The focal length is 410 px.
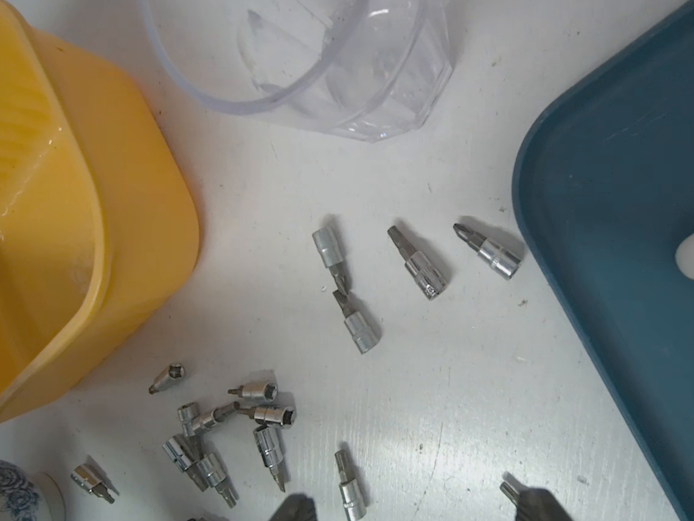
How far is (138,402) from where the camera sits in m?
0.28

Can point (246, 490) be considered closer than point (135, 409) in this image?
Yes

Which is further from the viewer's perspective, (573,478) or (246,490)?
(246,490)

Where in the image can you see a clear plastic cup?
[295,17]

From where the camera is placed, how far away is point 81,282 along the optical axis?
28.8 centimetres

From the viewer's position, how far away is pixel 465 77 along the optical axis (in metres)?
0.18

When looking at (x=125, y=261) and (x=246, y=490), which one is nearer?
(x=125, y=261)

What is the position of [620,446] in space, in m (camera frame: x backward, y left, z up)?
(-0.158, -0.112, -0.071)

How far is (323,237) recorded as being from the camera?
8.11 inches

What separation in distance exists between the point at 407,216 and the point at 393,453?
11.0cm

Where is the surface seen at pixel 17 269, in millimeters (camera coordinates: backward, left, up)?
(-317, 240, -6)

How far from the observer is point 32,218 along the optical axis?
305mm

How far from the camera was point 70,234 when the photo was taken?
0.29 m

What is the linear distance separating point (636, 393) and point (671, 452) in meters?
0.02

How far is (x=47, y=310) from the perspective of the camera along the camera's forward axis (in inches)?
11.98

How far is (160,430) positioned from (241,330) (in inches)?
3.64

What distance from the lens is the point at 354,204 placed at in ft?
0.67
